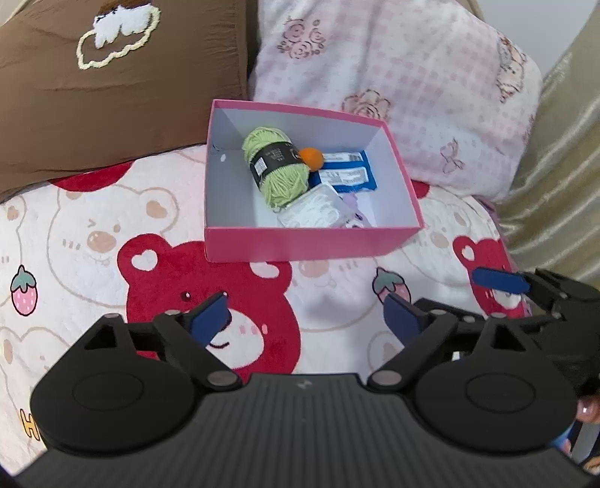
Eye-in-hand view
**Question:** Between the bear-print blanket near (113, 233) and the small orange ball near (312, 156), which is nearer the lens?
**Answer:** The bear-print blanket sits closer.

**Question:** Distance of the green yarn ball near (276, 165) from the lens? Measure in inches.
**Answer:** Somewhere near 14 in.

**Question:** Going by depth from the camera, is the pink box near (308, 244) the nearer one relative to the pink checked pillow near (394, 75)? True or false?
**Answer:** true

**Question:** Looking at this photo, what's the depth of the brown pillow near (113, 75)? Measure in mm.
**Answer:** About 263 mm.

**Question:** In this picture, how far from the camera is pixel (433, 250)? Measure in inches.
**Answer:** Its depth is about 17 in.

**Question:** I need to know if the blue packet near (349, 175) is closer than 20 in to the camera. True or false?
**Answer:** true

